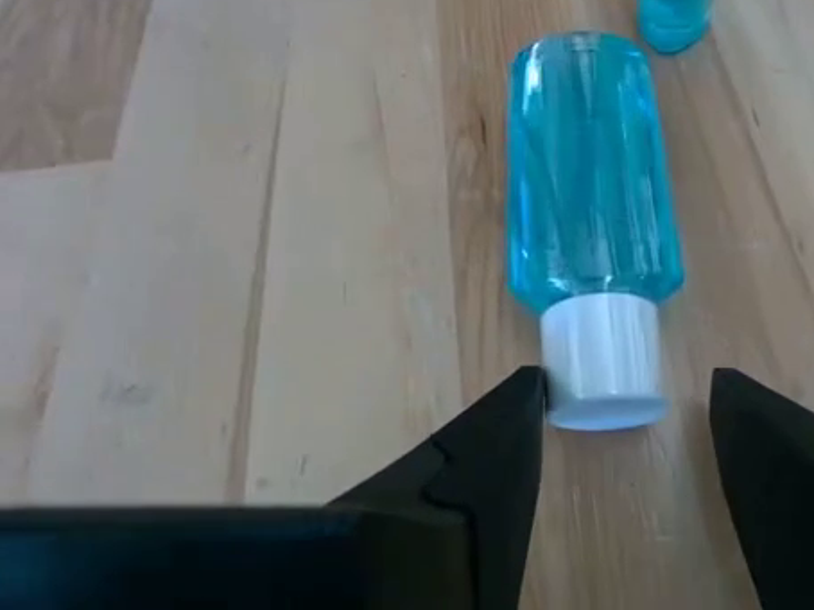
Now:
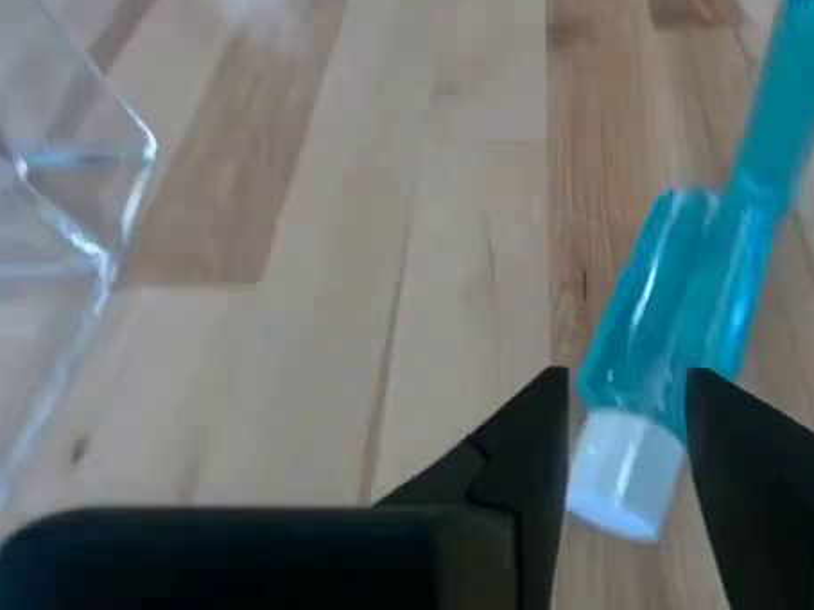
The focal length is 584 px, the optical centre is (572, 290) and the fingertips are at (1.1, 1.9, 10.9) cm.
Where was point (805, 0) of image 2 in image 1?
out of view
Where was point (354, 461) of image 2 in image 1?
[234, 347]
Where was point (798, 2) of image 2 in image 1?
out of view
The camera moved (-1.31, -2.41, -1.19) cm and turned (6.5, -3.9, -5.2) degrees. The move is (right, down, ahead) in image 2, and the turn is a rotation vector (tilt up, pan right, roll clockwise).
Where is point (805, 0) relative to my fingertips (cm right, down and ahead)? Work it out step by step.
Same point in image 1: out of view, so can't triangulate
Depth by eye ≈ 12.4 cm
Right of the camera = (x − centre x) × depth ÷ focal length = (805 − 572) × 12.4 ÷ 584 = 4.9 cm
Down from the camera = (y − centre y) × depth ÷ focal length = (0 − 290) × 12.4 ÷ 584 = -6.2 cm
From the fingertips = (right, down, depth) − fingertips = (4.9, -6.2, 12.4) − (1.1, 1.9, 10.9) = (3.8, -8.1, 1.5) cm
Would closing now pinch that exact spot? no
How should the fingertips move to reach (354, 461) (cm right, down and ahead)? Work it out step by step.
Same point in image 1: (234, 347)
Lens distortion: small
With the camera's turn undone = (234, 347) rotated by (-6.5, 3.9, 5.2) degrees = (274, 383)
Disparity in x = 274 − 354 = -80 px
Pixels from centre = 274 − 572 = -298 px
Depth = (focal length × move right − pixels from centre × move ahead) ÷ disparity = (584 × (-1.31) − (-298) × (-1.19)) ÷ (-80) = (-765.04 − 354.62) ÷ (-80) = -1119.66 ÷ (-80) = 14.0 cm
Right of the camera = (x − centre x) × depth ÷ focal length = (354 − 572) × 14.0 ÷ 584 = -5.2 cm
Down from the camera = (y − centre y) × depth ÷ focal length = (461 − 290) × 14.0 ÷ 584 = 4.1 cm
From the fingertips = (right, down, depth) − fingertips = (-5.2, 4.1, 14.0) − (1.1, 1.9, 10.9) = (-6.3, 2.2, 3.1) cm
Would closing now pinch that exact spot? no
